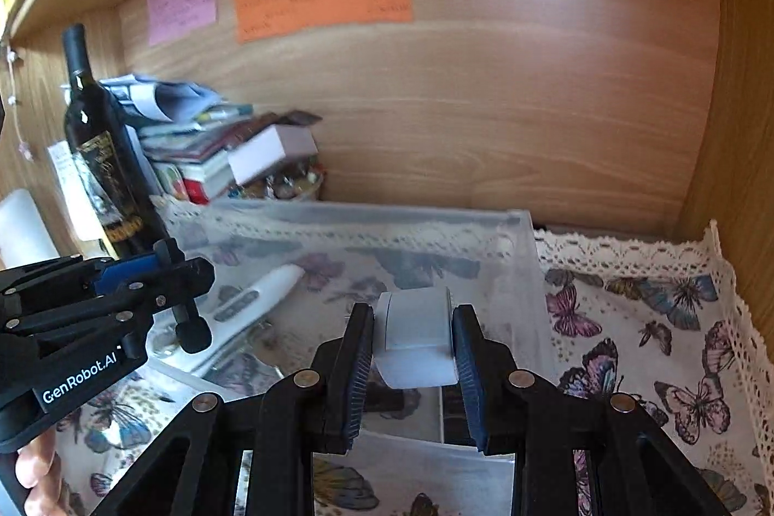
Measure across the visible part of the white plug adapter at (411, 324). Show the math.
Actual size ≈ 3.8 cm
Edges: (409, 289), (416, 388)
Apparent size = √((416 − 409)² + (388 − 289)²) = 99 px
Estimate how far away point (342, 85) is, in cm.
31.9
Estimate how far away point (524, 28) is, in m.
0.249
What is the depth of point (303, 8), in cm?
27.6
